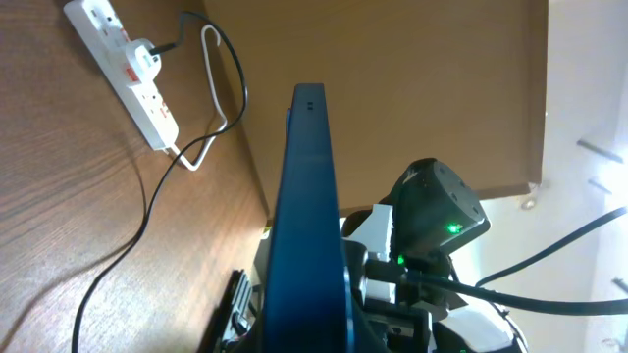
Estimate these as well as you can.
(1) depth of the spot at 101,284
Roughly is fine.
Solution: 34 centimeters.
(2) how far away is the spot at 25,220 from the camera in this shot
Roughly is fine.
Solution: 28 centimeters.
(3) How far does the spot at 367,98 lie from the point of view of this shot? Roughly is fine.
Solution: 81 centimeters.
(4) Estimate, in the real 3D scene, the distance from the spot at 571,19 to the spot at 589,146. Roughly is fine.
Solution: 89 centimeters.
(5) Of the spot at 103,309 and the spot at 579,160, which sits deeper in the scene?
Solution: The spot at 579,160.
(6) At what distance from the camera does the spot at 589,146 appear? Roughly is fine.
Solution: 217 centimeters.
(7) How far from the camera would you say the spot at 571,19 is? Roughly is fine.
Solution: 182 centimeters.
